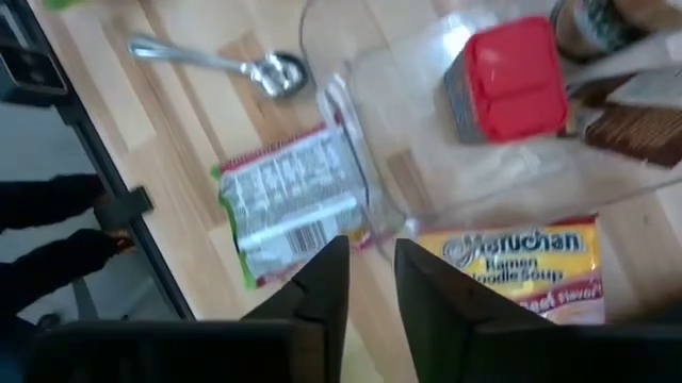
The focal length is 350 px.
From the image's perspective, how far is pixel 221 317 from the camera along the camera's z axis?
331 millimetres

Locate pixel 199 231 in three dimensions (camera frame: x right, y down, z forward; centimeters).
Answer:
(-13.3, 3.6, 32.4)

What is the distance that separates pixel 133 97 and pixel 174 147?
0.197 feet

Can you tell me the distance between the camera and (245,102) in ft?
0.996

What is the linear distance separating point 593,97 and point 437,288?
229mm

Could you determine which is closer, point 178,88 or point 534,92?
point 534,92

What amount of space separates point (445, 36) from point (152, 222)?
31.0 cm

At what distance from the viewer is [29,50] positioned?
29.8 centimetres

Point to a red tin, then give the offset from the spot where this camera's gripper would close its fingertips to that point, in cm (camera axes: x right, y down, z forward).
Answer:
(506, 79), offset (8.2, -8.3, 8.4)

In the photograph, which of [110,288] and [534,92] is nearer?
[534,92]

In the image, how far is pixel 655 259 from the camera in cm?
27.1

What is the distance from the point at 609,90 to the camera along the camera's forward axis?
22.1 centimetres

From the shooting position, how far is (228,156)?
311 mm

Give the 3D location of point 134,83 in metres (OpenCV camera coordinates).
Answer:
(-0.190, -0.101, 0.316)

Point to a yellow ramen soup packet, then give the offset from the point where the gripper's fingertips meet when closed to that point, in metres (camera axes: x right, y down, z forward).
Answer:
(516,265), offset (0.119, 0.035, 0.146)

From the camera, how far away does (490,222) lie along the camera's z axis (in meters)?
0.285

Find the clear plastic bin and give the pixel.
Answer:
[427, 138]

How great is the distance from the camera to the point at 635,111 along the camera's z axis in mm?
193

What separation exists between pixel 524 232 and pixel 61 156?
1.576 m

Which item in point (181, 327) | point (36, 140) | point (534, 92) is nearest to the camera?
point (181, 327)
